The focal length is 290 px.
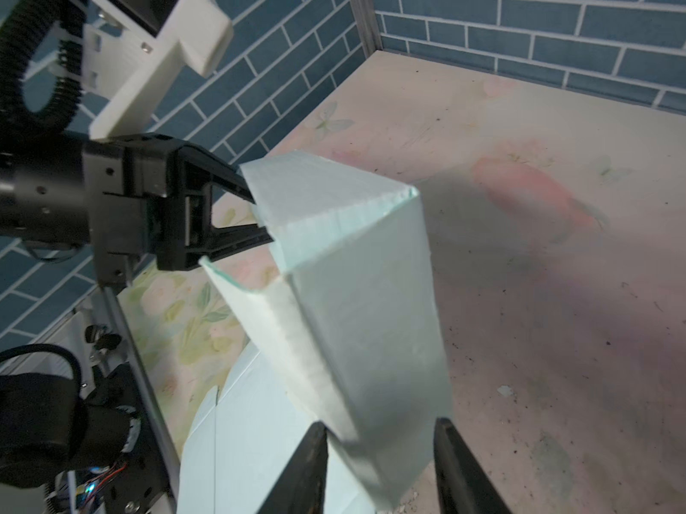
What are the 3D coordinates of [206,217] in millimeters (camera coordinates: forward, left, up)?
(192, 82, 22)

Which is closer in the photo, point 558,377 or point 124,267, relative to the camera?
point 124,267

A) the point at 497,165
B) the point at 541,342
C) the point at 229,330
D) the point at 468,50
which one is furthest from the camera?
the point at 468,50

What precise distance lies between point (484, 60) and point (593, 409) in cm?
55.6

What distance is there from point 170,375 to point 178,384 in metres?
0.022

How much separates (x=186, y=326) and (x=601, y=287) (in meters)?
0.545

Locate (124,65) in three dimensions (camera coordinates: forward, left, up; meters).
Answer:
(0.163, 0.107, 0.089)

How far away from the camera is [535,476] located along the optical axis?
0.224 meters

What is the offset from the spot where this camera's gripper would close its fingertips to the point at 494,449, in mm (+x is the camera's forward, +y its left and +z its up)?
(153, -129, -111)

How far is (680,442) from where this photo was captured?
19.7 cm

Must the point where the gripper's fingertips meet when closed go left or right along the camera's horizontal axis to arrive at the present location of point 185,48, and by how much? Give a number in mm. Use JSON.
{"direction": "left", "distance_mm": 88}

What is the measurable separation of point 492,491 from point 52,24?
0.238 meters

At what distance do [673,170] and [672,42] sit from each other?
0.495 feet

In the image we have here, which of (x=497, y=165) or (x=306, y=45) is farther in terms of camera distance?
(x=306, y=45)

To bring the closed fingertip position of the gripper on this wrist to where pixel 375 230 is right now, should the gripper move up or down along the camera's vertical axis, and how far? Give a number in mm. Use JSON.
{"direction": "up", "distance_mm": 60}

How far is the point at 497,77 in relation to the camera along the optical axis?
0.483 m

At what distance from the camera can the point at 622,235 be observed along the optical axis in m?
0.287

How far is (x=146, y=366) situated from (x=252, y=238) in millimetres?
375

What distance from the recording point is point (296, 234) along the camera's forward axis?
2.79 inches

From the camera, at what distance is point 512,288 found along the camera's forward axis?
306 mm

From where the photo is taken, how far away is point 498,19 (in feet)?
1.513

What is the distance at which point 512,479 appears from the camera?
0.230m

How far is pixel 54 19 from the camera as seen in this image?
157mm

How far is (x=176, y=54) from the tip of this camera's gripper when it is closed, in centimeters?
19.1

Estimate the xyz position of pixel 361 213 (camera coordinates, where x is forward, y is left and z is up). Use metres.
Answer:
(0.073, -0.005, 0.010)

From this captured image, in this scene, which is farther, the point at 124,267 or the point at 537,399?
the point at 537,399

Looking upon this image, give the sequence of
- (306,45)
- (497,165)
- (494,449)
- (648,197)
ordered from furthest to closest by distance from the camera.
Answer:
(306,45) > (497,165) > (648,197) > (494,449)
